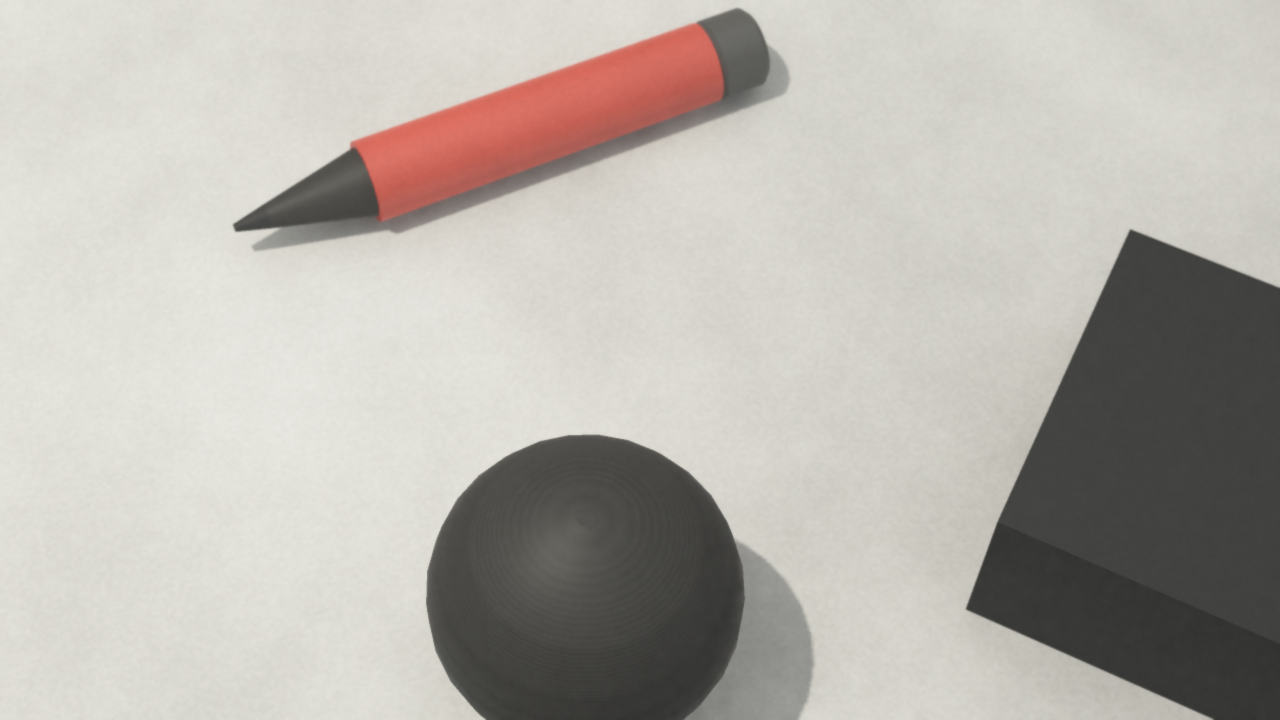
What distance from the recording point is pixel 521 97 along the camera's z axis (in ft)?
1.016

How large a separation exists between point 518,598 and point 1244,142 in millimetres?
152

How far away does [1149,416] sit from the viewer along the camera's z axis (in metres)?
0.267

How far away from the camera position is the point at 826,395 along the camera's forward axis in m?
0.298

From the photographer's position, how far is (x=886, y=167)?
32.0 centimetres

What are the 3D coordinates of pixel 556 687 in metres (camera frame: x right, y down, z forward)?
(-0.010, 0.038, 0.241)

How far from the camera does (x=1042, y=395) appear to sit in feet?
0.980

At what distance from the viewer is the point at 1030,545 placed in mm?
259

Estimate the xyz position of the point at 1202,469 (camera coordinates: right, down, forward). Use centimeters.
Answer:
(7.2, 1.4, 26.3)

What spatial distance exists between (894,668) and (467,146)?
99 millimetres

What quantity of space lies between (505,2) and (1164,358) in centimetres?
12.6

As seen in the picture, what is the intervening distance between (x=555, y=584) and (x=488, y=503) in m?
0.015

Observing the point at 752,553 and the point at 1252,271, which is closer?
the point at 752,553

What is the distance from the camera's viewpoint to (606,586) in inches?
9.40

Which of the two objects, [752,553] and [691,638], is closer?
[691,638]

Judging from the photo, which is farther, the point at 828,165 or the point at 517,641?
the point at 828,165

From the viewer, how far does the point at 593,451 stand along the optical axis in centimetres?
25.0
